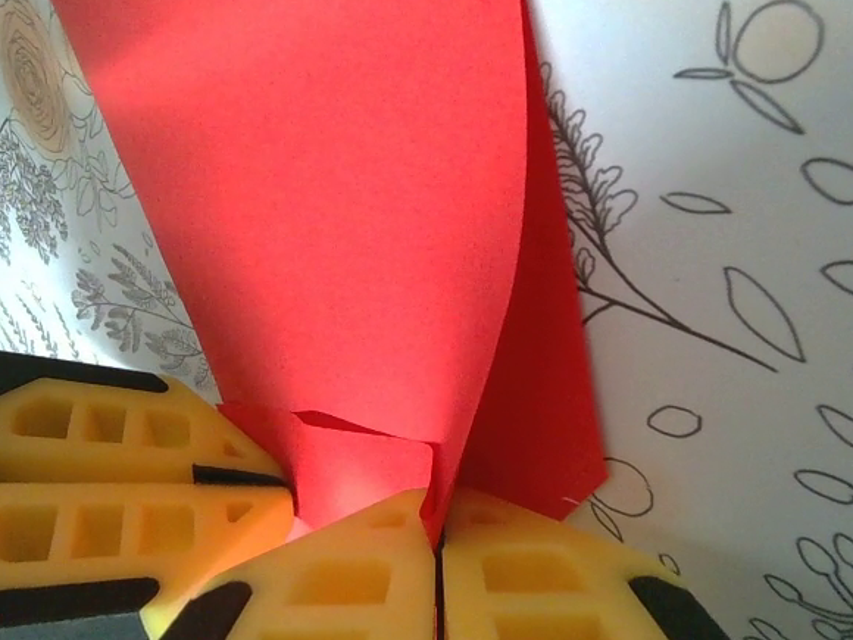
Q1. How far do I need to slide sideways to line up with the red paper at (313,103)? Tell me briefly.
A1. Roughly 1.9cm left.

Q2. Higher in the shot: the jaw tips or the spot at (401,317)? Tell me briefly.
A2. In the shot, the spot at (401,317) appears higher than the jaw tips.

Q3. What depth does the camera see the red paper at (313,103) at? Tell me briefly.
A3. Estimated at 8.6cm.

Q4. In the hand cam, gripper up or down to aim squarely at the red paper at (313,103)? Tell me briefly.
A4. Camera frame says up.

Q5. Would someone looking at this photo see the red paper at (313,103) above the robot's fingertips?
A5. Yes.

